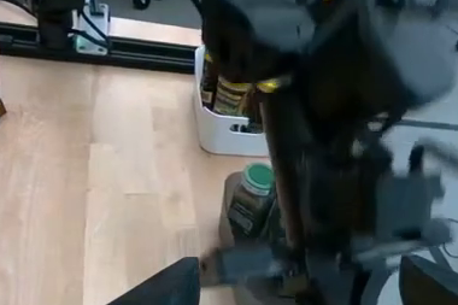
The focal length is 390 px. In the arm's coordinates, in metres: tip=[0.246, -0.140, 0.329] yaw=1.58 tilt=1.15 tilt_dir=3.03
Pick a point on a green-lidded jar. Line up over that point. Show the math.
Green-lidded jar: at (256, 187)
Spot straight below the gripper: below the picture
Offset right in the picture ≈ 0.044 m
Offset up in the picture ≈ 0.271 m
Picture right, in the arm's axes = (cos(yaw), sin(yaw)) = (cos(1.58), sin(1.58)) = (-0.009, 1.000)
Picture up, in the arm's axes = (-sin(yaw), cos(yaw)) = (-1.000, -0.009)
Move = offset right × picture right + offset up × picture up = 0.044 × (-0.009, 1.000) + 0.271 × (-1.000, -0.009) = (-0.271, 0.042) m
Goal = tip + move = (0.246, -0.140) + (-0.271, 0.042) = (-0.025, -0.098) m
Length of the move = √((-0.271)² + 0.042²) = 0.274 m
Lined up already (within 0.02 m)? 0.274 ≥ 0.02, so no
